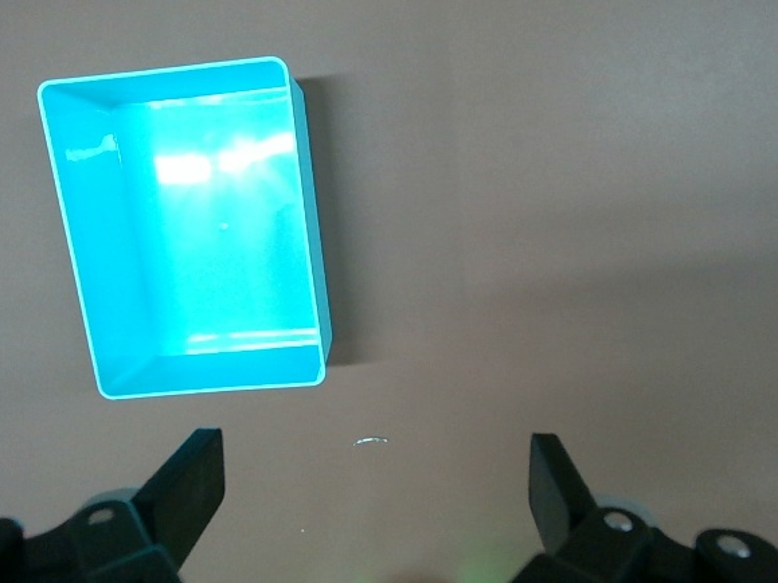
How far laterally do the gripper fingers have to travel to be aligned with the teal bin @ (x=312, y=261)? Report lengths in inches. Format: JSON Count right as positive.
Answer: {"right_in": -3.5}
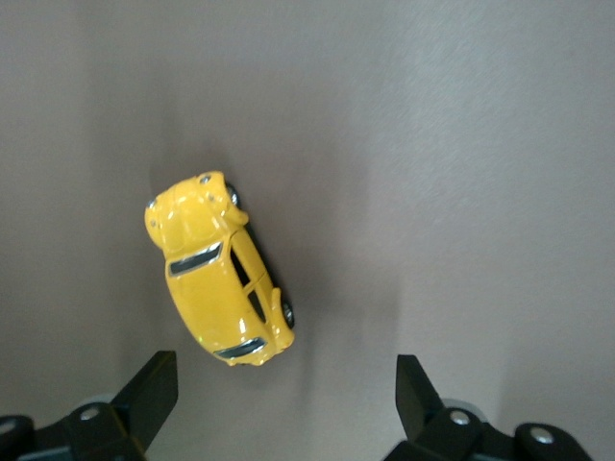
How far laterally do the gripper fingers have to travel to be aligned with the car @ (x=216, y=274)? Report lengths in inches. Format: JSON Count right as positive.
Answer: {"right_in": -1.3}
